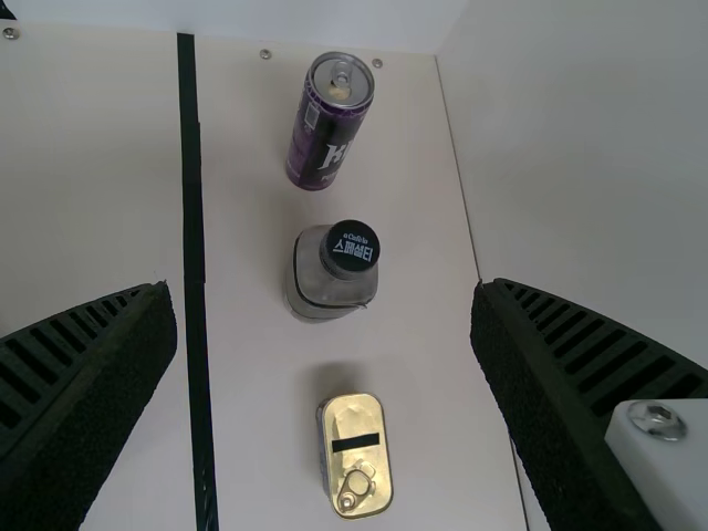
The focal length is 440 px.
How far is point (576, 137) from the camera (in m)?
0.371
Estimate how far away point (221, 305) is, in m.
0.423
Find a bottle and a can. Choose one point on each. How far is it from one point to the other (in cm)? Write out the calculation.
Bottle: pixel (333, 270), depth ≈ 29.7 cm
Can: pixel (337, 93), depth ≈ 34.6 cm
Offset across the image ≈ 14.1 cm
Depth offset = 34.6 − 29.7 = 4.9 cm
Total distance = √(offset across the image² + depth offset²) = √(14.1² + 4.9²) = 14.9 cm
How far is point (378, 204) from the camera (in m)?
0.498
